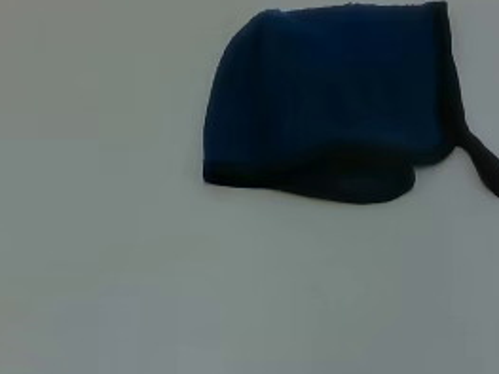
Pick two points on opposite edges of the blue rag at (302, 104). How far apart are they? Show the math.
Physical size ≈ 13.4 cm
Endpoints: (207, 107), (462, 101)
Size in the image = √((462 - 207)² + (107 - 101)²) = 255 px
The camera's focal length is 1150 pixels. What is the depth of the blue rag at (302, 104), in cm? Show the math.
Depth = focal length × physical size / size in the image = 1150 × 13.4 / 255 = 60.4 cm
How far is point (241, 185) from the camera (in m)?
0.59
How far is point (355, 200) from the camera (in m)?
0.58
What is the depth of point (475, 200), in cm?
58.6
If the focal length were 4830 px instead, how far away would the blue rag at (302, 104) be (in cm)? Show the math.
Depth = focal length × physical size / size in the image = 4830 × 13.4 / 255 = 253.8 cm
